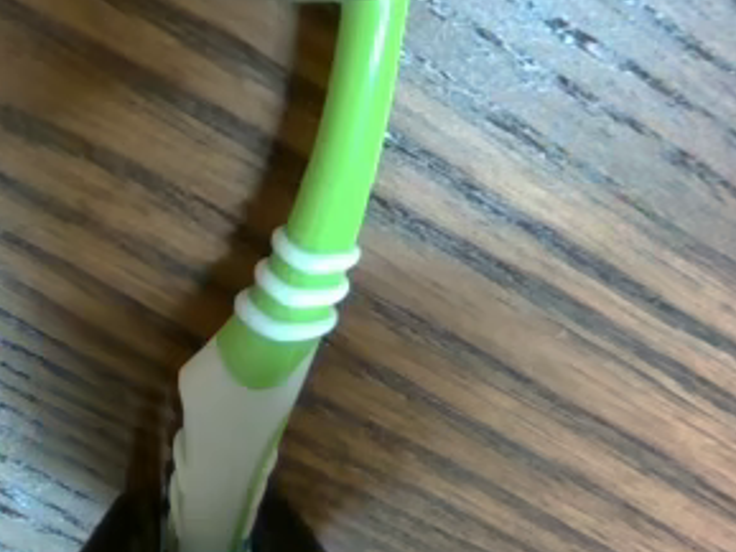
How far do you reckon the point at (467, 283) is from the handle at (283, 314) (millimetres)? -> 20 mm.
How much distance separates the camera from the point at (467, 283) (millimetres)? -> 90 mm.
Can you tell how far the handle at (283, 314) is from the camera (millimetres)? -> 82 mm.
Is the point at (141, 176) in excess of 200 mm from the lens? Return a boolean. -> False
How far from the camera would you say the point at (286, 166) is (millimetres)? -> 82 mm.
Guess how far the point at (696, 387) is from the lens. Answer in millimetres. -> 99 mm.
